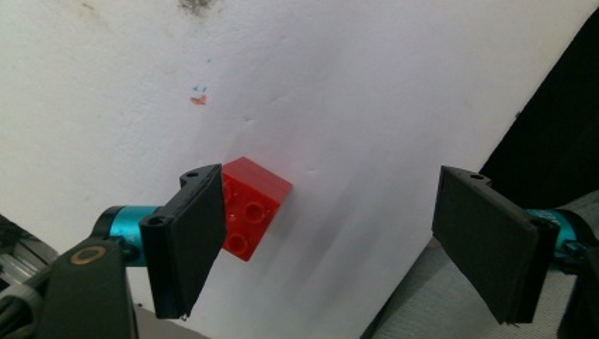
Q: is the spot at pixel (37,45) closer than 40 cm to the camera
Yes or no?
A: yes
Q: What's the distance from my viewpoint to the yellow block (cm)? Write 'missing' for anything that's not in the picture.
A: missing
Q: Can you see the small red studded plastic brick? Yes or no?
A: yes
